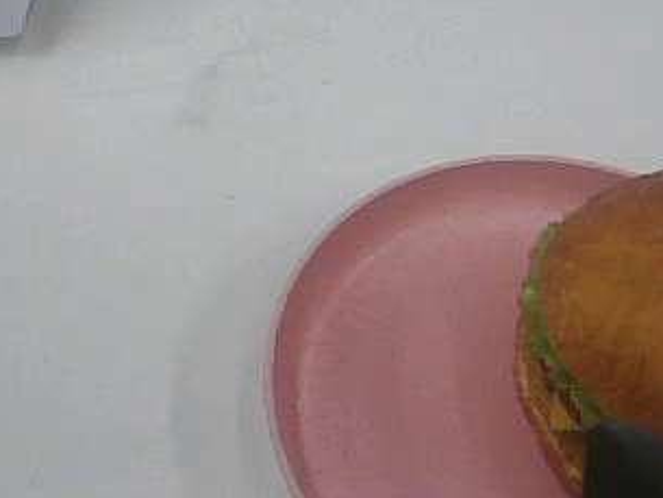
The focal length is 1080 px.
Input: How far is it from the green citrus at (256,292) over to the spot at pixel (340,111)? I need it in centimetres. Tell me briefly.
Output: I can't see the green citrus here.
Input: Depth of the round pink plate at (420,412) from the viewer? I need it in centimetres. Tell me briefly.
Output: The distance from the camera to the round pink plate at (420,412) is 40.0 centimeters.
